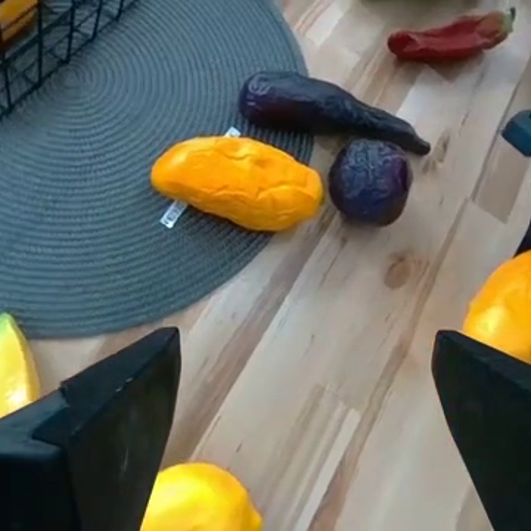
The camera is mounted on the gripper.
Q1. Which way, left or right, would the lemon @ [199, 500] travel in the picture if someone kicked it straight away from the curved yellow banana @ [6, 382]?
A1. right

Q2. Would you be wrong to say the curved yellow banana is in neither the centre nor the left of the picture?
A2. yes

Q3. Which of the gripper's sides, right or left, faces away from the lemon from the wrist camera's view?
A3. right

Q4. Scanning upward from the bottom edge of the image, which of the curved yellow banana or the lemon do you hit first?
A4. the lemon

